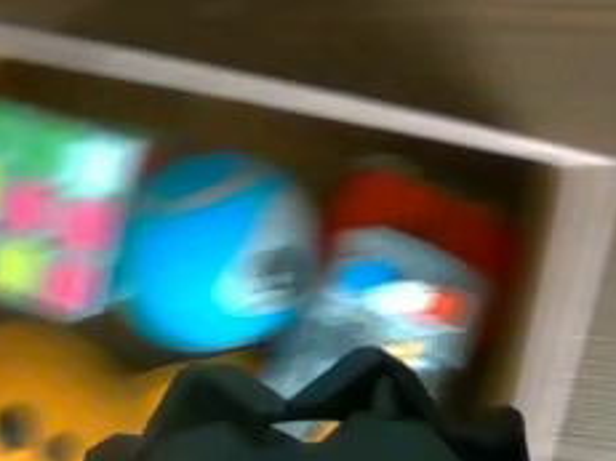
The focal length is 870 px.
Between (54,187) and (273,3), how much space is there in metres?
0.105

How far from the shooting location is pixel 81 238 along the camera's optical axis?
257 millimetres

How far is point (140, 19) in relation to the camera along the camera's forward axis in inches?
12.31

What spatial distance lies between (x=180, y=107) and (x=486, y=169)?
0.365 ft

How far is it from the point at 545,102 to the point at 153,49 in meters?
0.140

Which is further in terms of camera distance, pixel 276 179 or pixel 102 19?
pixel 102 19

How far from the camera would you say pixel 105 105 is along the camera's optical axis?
0.316 metres

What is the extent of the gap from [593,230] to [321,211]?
9.4cm

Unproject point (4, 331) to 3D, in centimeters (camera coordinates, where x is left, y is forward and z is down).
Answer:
(9.8, 27.7, 3.3)

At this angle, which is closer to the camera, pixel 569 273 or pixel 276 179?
pixel 276 179

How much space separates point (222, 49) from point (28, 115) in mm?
81

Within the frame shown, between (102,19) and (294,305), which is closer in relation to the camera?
(294,305)

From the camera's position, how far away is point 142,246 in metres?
0.250

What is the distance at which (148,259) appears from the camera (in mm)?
249

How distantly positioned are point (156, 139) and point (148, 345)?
7.8 cm

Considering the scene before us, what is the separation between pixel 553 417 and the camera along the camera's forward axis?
0.309m

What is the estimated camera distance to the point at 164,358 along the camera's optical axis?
28.3cm

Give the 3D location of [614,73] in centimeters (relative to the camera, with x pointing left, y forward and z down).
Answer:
(-10.4, 29.5, -5.4)

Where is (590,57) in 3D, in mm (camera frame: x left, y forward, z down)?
(-96, 295, -59)

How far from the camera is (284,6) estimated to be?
306 millimetres

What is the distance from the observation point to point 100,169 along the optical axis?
25.5 cm
